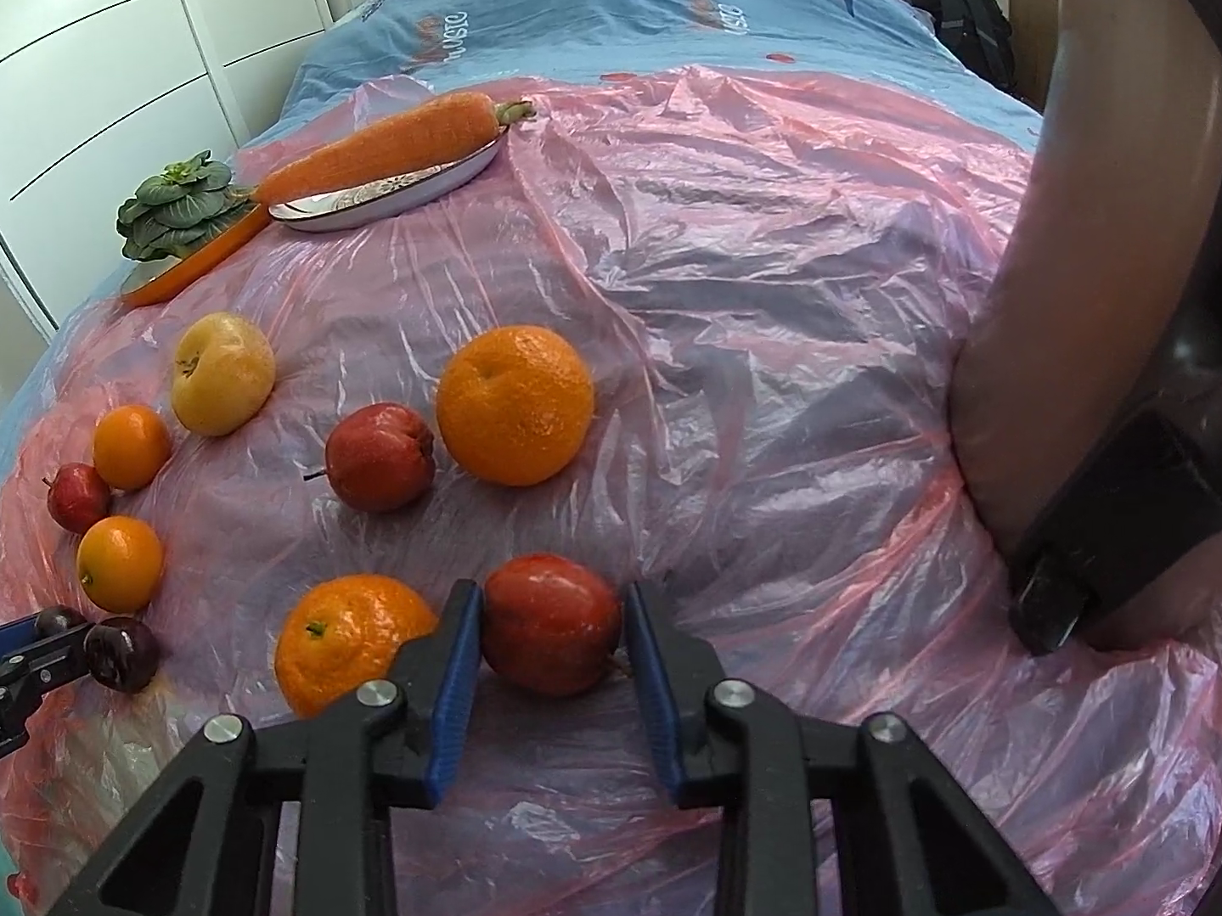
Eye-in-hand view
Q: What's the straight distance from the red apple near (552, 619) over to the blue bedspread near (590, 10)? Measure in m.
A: The red apple near (552, 619) and the blue bedspread near (590, 10) sit about 1.011 meters from each other.
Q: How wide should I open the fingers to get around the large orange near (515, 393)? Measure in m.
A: The large orange near (515, 393) has a width of 0.042 meters.
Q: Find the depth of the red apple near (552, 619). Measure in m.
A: Judging by eye, the red apple near (552, 619) is 0.104 meters from the camera.
